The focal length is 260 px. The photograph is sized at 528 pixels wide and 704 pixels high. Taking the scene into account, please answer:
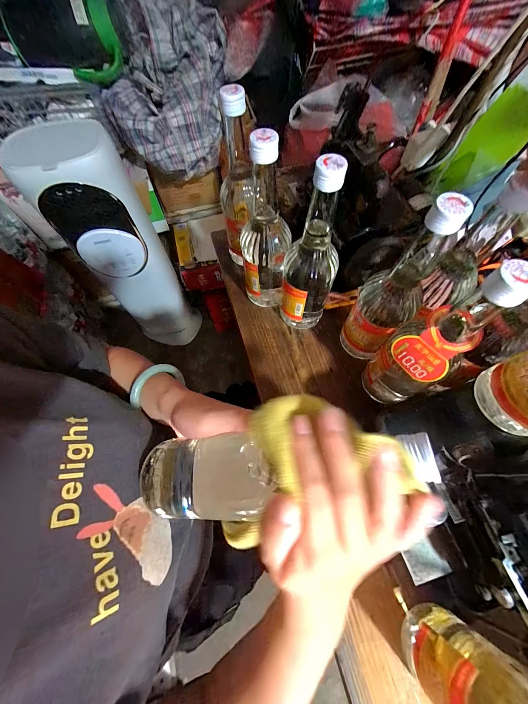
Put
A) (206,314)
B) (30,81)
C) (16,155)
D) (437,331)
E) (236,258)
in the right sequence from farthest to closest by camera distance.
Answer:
1. (206,314)
2. (30,81)
3. (16,155)
4. (236,258)
5. (437,331)

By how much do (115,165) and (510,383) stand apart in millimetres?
967

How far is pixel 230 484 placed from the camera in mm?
278

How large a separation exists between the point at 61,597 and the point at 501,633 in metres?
0.400

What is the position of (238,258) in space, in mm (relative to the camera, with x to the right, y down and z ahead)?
(-48, -178, 495)

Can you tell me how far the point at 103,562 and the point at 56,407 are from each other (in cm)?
13.4

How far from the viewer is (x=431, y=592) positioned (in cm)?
31.5

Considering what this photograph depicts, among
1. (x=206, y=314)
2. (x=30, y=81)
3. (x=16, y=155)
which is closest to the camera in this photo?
(x=16, y=155)

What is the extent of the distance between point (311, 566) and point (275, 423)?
90 millimetres

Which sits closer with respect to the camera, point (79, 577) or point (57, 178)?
point (79, 577)

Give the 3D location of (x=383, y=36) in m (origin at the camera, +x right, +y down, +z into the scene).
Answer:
(0.329, -0.873, 0.717)

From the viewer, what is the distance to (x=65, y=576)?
7.44 inches

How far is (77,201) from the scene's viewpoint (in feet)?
2.093

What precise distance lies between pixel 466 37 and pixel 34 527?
1362 millimetres

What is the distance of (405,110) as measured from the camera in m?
0.911

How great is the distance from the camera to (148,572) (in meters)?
0.219

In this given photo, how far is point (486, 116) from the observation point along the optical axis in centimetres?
44.0

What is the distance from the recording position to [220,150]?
78.2 centimetres

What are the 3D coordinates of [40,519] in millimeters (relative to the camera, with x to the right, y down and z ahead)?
(-169, 126, 196)

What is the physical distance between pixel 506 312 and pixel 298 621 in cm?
33.2

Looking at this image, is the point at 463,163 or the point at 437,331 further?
the point at 463,163

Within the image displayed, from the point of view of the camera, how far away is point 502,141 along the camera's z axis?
0.461 metres

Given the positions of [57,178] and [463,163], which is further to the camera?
[57,178]
